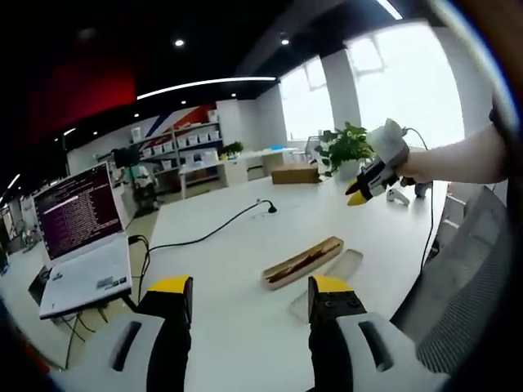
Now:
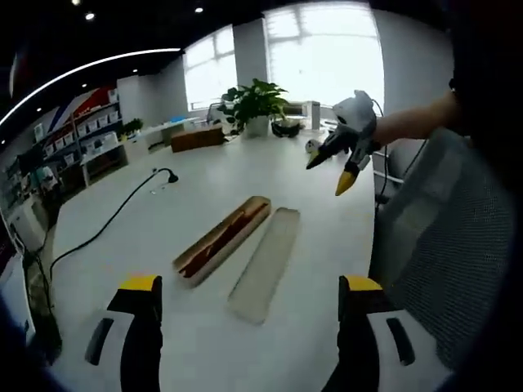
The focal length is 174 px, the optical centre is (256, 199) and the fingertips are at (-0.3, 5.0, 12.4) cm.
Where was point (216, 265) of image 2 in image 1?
[292, 280]
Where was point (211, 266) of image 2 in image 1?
[288, 280]
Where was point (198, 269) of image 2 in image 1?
[278, 279]
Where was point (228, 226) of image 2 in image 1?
[308, 256]
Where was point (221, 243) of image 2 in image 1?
[299, 266]
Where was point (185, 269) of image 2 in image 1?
[269, 278]
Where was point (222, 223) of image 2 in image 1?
[305, 252]
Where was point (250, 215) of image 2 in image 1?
[326, 250]
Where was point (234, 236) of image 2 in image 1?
[309, 263]
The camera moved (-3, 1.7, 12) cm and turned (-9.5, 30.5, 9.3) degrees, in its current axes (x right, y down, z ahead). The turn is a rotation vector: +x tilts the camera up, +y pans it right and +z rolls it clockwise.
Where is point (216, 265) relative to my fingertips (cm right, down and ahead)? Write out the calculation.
In image 1: (292, 280)
Lens distortion: too large to triangulate
Estimated depth ≈ 25.9 cm
Right of the camera ≈ -6.5 cm
Down from the camera ≈ 10.6 cm
Offset = (right, down, depth) - fingertips = (-6.5, 10.6, 25.9) - (-0.3, 5.0, 12.4) = (-6.2, 5.6, 13.5) cm
Would closing now pinch that exact spot? no
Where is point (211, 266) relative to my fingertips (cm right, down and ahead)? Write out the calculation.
In image 1: (288, 280)
Lens distortion: too large to triangulate
Estimated depth ≈ 25.1 cm
Right of the camera ≈ -7.1 cm
Down from the camera ≈ 10.6 cm
Offset = (right, down, depth) - fingertips = (-7.1, 10.6, 25.1) - (-0.3, 5.0, 12.4) = (-6.8, 5.6, 12.7) cm
Would closing now pinch that exact spot? no
